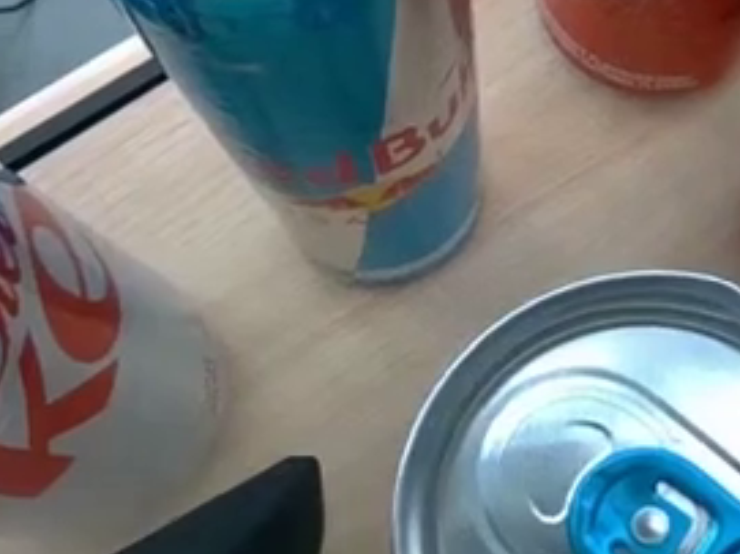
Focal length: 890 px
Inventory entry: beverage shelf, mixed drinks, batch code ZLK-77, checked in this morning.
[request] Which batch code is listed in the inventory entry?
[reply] The batch code listed is ZLK-77.
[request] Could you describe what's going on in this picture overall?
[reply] Several drink cans stand on a light wood-grain surface, seen close up from above. They differ in colour and in how much of each is in view, and a black gripper part pokes in from the bottom edge. A dark grey area lies beyond the edge of the surface at the upper left.
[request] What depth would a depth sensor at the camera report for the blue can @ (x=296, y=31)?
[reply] about 11.6cm
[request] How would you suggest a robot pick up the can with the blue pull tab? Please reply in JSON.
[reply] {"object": "can with blue pull tab", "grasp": "around the sides, below the rim", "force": "gentle, to avoid denting the thin metal", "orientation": "keep upright", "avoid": "catching or lifting the pull tab"}
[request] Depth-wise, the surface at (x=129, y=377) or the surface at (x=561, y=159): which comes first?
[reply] the surface at (x=129, y=377)
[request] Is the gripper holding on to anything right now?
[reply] No, the gripper doesn't appear to be holding anything.
